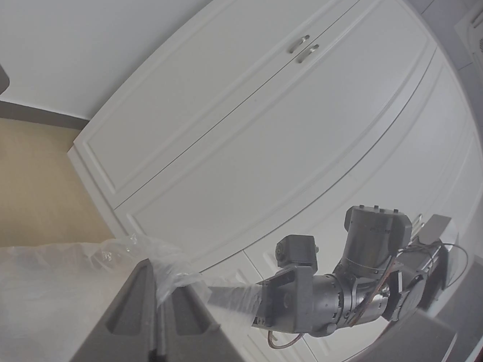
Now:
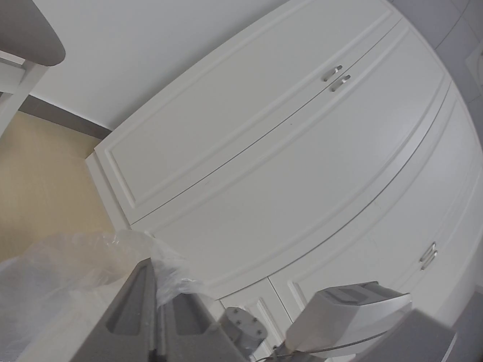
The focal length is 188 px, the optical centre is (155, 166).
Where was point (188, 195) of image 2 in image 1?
[161, 177]
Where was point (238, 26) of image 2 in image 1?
[205, 1]
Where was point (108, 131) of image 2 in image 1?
[85, 121]
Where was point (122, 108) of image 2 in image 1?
[98, 98]
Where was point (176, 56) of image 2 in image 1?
[143, 40]
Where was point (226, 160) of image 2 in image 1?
[193, 140]
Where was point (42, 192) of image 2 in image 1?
[28, 190]
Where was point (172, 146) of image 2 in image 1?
[142, 132]
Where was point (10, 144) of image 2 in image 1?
out of view
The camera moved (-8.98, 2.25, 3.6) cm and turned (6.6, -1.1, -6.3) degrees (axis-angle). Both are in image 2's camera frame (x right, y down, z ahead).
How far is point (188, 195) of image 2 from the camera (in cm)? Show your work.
Same point in image 1: (161, 177)
Lens distortion: small
Without the rotation = (161, 177) rotated by (-6.6, 1.1, 6.3) degrees = (162, 200)
Parallax in x = 162 - 188 = -26 px
Pixels from centre = 162 - 155 = 7 px
Depth = (focal length · move right - pixels from centre · move ahead) / parallax = (188 · (-8.98) - 7 · 3.6) / (-26) = (-1688.24 - 25.2) / (-26) = -1713.44 / (-26) = 65.9 cm
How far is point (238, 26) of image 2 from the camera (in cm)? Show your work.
Same point in image 1: (205, 1)
Lens distortion: too large to triangulate
Depth ≈ 86.1 cm
